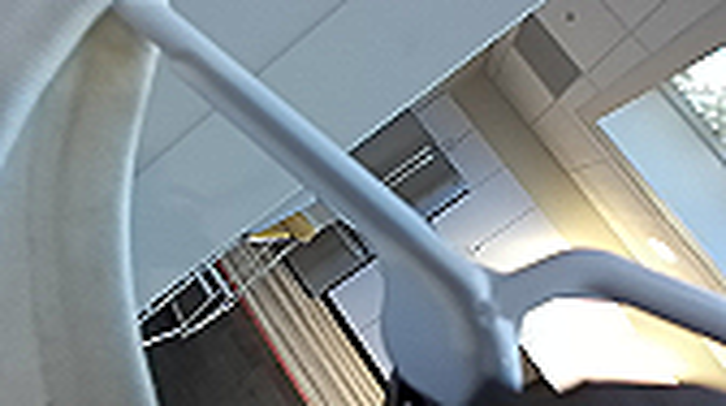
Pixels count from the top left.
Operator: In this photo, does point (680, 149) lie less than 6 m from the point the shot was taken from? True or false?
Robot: true
